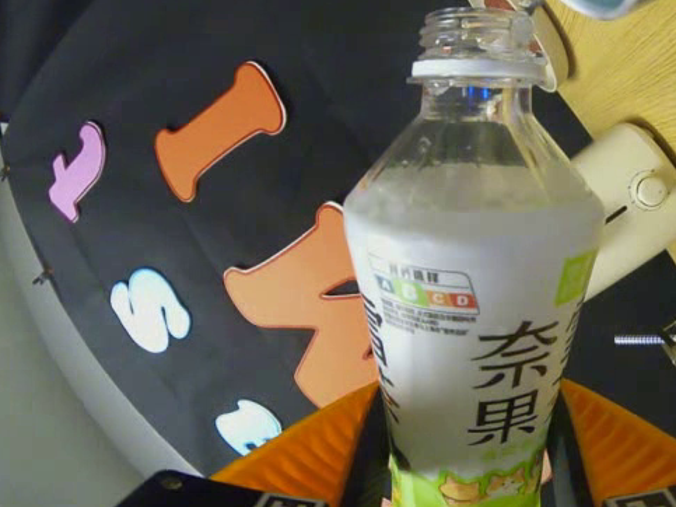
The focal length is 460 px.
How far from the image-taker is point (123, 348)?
99.3cm

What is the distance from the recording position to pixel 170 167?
2.551 feet

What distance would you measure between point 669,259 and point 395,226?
2.033 feet

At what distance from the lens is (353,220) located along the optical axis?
0.090m

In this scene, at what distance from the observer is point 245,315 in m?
0.785

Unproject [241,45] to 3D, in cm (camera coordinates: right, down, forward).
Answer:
(-17.9, -37.1, 66.8)

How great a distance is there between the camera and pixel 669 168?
0.275 meters

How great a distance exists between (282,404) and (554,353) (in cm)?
81.1

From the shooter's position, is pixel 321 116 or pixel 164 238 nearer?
pixel 321 116

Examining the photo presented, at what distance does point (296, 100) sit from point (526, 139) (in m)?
0.628

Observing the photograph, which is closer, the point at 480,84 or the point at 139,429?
the point at 480,84

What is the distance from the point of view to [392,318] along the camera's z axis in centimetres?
9.5

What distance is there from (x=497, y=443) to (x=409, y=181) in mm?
78

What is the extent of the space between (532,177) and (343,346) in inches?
26.70

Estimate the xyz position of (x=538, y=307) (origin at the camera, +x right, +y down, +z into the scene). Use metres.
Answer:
(0.038, 0.013, 0.082)

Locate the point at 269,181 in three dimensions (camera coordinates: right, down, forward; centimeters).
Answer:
(-11.0, -12.4, 70.7)

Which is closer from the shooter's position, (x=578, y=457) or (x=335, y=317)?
(x=578, y=457)

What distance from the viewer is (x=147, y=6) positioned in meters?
0.717

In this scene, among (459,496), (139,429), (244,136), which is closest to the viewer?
(459,496)

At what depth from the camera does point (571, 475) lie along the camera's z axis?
0.280 ft

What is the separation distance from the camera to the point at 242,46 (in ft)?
2.190

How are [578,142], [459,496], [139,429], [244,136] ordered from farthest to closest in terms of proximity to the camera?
1. [139,429]
2. [244,136]
3. [578,142]
4. [459,496]

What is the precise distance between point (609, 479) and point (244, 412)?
89.7 centimetres
